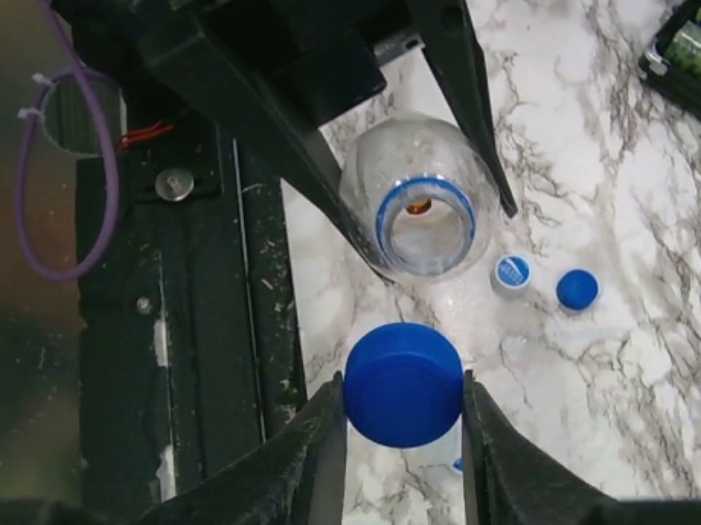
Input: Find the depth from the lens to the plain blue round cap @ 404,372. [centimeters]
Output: 14 centimeters
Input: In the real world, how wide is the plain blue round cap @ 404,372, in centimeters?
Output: 3 centimeters
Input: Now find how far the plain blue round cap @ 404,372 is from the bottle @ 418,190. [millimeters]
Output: 62 millimeters
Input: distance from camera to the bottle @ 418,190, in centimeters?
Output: 18 centimeters
